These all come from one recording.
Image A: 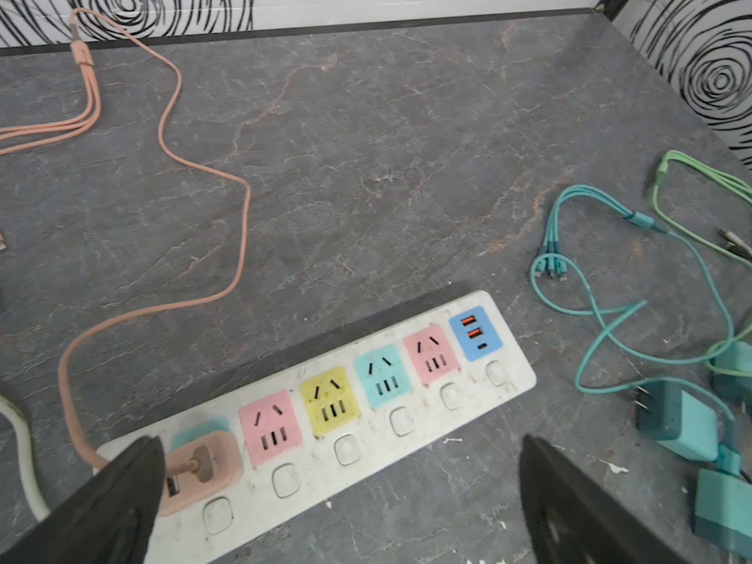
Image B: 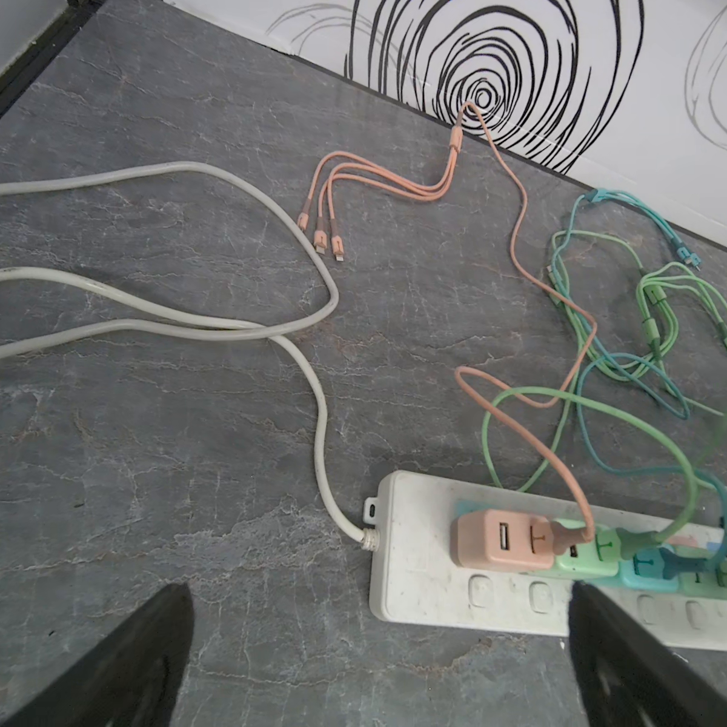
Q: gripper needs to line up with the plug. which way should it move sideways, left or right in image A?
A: right
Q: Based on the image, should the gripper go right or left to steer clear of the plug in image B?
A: left
